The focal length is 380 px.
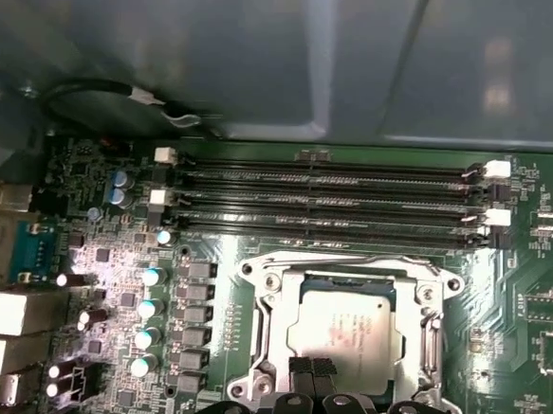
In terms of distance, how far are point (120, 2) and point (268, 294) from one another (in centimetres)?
12.4

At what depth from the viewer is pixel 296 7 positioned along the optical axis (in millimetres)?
96

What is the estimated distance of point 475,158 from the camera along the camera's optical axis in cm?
17.2

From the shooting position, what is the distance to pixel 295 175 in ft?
0.596

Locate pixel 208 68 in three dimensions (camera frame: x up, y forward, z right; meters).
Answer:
(0.048, 0.132, -0.024)

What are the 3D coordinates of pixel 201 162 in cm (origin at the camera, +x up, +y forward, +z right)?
(2.2, 18.8, -3.7)

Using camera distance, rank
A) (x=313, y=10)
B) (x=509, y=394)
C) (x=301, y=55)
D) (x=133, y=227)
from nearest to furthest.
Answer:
(x=313, y=10) < (x=301, y=55) < (x=509, y=394) < (x=133, y=227)

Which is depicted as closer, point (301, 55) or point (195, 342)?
point (301, 55)

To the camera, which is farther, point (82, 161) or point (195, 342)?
point (82, 161)

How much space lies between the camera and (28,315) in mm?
162

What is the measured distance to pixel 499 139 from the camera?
6.46 inches

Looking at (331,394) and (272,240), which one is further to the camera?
(272,240)

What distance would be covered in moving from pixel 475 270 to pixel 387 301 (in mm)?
43

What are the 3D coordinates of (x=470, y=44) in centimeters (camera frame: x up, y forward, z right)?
(4.4, 10.0, 5.2)

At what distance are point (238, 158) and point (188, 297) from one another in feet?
0.233

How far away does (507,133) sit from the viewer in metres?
0.157

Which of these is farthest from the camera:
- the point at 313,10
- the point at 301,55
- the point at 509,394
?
the point at 509,394

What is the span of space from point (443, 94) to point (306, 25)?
0.186 ft

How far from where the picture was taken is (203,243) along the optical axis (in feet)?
0.605

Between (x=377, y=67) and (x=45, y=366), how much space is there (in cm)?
20.1

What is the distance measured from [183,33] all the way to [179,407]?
15.9cm

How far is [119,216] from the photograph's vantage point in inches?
7.56

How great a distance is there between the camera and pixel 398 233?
0.171 meters
